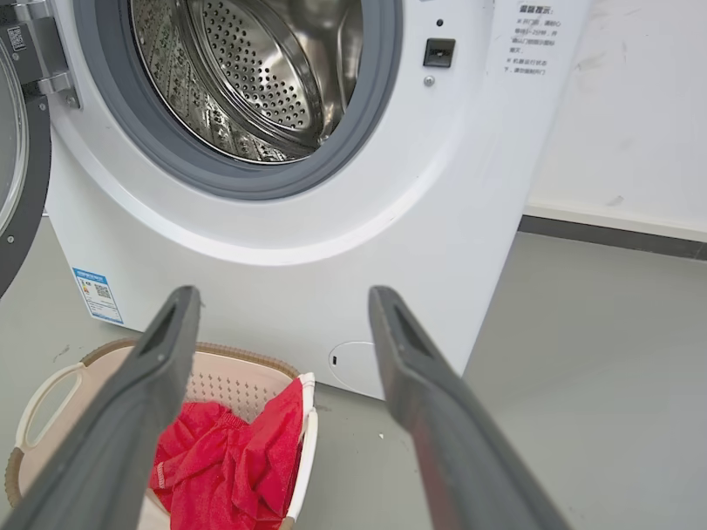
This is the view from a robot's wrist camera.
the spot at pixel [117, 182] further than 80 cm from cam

no

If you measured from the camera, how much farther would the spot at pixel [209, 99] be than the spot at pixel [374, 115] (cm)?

34.8

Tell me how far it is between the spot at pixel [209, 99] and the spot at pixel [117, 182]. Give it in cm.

31.4

